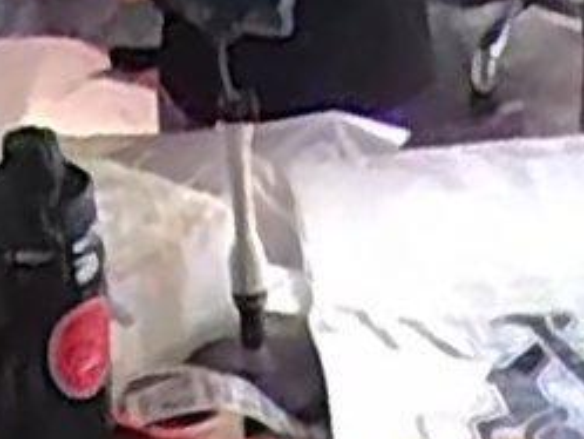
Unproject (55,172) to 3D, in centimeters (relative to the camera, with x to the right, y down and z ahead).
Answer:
(-12.8, -2.5, 93.9)

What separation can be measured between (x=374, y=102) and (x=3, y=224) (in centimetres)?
90.0

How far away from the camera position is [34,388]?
987 mm

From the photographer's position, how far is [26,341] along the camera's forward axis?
0.962 metres

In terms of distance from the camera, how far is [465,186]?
151.5 centimetres

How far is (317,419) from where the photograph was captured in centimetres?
118.7

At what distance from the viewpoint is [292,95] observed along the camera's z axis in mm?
1644

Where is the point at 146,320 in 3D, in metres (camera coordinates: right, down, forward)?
(-0.099, 0.068, 1.180)

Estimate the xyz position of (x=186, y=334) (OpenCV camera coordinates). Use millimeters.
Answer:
(-74, 80, 1217)

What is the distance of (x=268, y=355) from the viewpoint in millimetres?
1213

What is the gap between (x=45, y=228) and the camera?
931mm

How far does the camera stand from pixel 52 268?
3.084 ft

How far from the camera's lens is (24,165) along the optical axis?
0.930m
